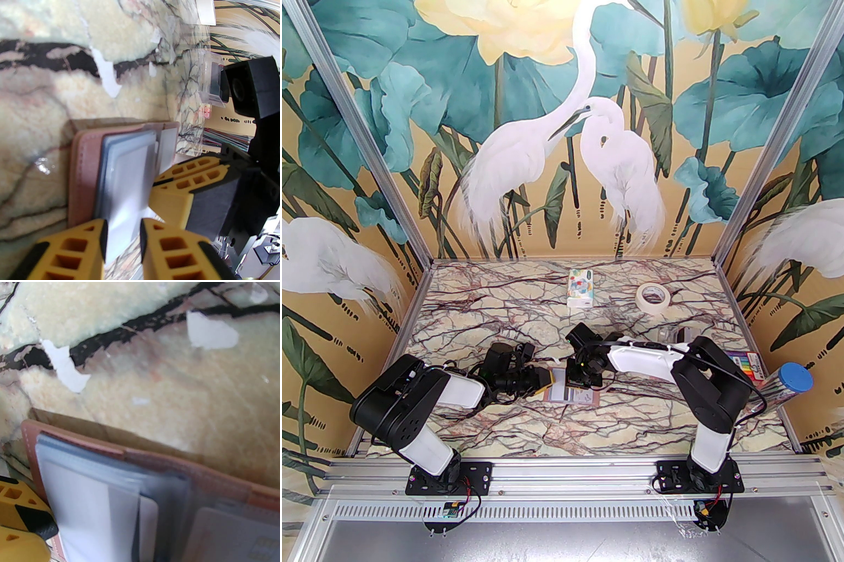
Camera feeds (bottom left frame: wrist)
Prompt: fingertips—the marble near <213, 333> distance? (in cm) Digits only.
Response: 8.5

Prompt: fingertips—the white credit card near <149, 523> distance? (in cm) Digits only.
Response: 1.9

